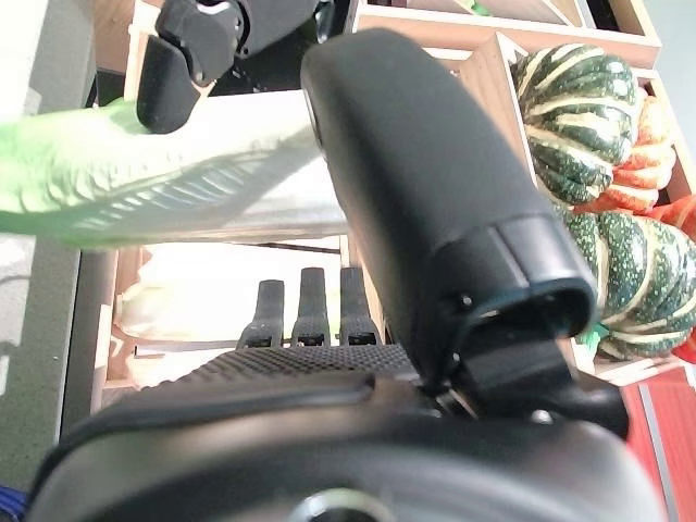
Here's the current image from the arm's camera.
Does the point at (72, 132) fall at a range of less than 10 cm from the camera? (yes/no)
No
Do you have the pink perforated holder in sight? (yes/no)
No
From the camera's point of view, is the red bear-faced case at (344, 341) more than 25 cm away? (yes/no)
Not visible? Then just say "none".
none
For this image, determine the depth of the cabbage at (143, 175). In cm, please. Not visible? Then just say "none".
It's about 15.2 cm away.
